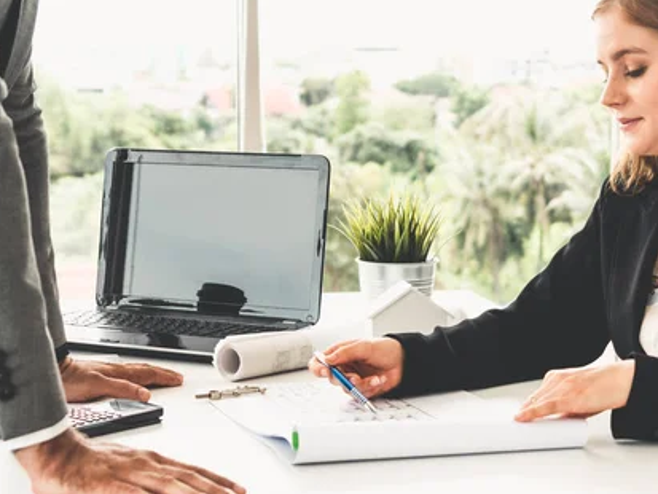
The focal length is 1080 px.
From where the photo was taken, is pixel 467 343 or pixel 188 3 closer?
pixel 467 343

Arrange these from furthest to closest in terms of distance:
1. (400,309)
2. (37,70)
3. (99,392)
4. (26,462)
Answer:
(37,70) → (400,309) → (99,392) → (26,462)

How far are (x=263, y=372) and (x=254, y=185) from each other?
1.41ft

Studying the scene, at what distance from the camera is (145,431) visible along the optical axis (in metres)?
1.21

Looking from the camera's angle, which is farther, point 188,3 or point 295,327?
point 188,3

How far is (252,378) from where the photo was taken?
1461mm

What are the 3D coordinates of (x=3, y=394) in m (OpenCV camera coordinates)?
(-0.29, 0.13, 0.98)

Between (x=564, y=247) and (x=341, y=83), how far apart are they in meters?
1.65

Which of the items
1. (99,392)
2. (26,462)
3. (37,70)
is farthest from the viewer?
(37,70)

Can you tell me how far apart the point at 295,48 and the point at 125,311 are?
4.57ft

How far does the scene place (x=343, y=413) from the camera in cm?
123

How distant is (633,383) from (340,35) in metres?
2.13

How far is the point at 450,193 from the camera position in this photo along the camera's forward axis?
11.3 ft

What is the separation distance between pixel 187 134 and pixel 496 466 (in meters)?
2.12

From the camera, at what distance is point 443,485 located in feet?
3.29

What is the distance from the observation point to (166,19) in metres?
2.94

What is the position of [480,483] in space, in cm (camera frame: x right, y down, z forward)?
(14, 22, 101)

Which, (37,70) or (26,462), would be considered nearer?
(26,462)

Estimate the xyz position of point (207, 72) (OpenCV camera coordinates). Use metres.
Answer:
(-0.33, -0.48, 2.96)

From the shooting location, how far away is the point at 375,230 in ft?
6.30

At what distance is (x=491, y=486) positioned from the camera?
997mm

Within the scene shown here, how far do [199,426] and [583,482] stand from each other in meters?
0.44

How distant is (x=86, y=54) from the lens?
2.92m
